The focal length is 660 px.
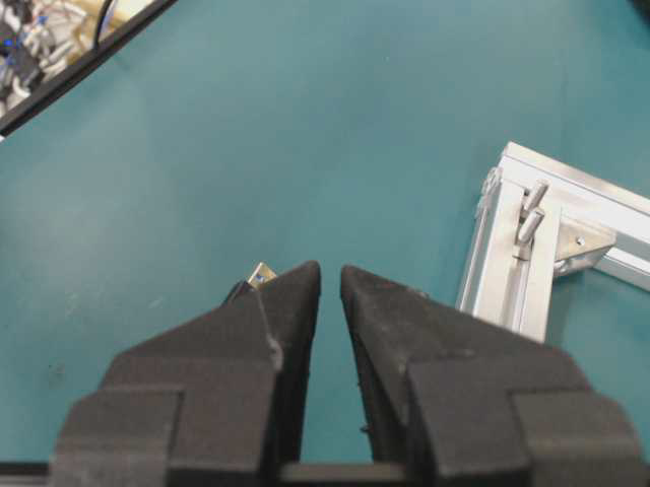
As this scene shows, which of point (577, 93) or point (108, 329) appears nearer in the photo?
point (108, 329)

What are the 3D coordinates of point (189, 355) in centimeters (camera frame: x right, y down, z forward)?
(-1.9, 1.5, 9.6)

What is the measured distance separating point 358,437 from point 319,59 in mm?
191

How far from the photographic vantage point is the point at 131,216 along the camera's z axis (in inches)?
10.33

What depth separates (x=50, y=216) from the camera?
25.6cm

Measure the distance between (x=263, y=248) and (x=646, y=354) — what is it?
0.17 meters

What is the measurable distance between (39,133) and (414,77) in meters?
0.18

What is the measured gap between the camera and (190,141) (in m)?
0.29

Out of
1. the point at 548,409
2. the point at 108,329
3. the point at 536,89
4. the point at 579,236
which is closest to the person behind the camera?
the point at 548,409

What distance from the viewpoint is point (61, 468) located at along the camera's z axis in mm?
74

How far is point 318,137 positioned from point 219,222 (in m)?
0.07

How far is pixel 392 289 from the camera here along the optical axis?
0.13 meters

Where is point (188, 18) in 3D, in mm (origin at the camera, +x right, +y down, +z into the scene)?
(-66, -118, 331)

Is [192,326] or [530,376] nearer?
[530,376]

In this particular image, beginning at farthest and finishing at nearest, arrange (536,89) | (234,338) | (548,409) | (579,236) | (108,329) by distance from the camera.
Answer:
(536,89) → (579,236) → (108,329) → (234,338) → (548,409)

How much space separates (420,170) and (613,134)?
0.12 meters

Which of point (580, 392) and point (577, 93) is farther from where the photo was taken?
point (577, 93)

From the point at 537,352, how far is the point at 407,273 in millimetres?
182

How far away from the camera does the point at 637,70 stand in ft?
1.25

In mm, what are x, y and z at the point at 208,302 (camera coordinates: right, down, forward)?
(-42, 19, 250)

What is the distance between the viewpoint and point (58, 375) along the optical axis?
22.8 centimetres

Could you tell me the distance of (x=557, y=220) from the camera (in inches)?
10.72

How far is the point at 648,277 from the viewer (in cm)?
29.8
